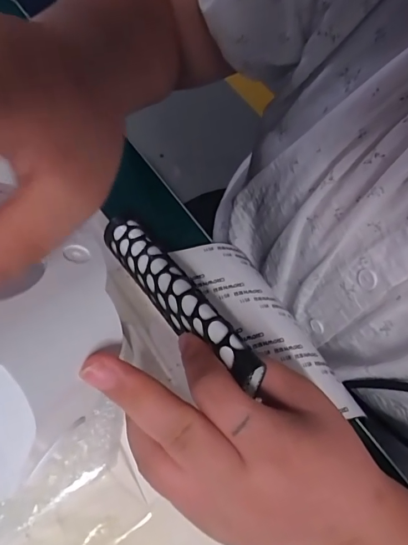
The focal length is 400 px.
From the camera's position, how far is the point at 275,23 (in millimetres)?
232

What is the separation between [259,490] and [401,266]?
138 mm

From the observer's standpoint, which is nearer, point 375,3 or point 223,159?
point 375,3

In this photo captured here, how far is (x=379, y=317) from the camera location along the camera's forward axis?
237 mm

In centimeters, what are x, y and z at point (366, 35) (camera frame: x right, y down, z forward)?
(8.3, -12.1, 20.3)

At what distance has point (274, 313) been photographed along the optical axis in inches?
10.36

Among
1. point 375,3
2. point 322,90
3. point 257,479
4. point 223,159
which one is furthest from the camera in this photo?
point 223,159

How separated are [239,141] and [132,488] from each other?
3.624ft

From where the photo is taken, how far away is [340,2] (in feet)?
0.640

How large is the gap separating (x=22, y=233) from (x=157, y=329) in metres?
0.153

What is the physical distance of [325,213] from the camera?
24.4cm

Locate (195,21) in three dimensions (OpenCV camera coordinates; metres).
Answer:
(-0.005, -0.159, 0.251)

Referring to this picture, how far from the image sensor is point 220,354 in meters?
0.169

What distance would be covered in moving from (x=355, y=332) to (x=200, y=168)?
100.0 centimetres

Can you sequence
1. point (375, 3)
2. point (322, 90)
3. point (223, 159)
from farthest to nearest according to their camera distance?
point (223, 159) → point (322, 90) → point (375, 3)

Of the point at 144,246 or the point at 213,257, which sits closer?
the point at 144,246

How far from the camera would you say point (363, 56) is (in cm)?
20.8

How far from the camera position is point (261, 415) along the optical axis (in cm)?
15.3

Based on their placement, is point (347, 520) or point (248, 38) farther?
point (248, 38)

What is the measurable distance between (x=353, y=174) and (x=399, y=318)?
0.088 metres

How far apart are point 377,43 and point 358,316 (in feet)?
0.500

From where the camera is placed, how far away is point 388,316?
23.3cm

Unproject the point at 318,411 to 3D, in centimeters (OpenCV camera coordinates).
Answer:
(5.1, 6.1, 17.5)
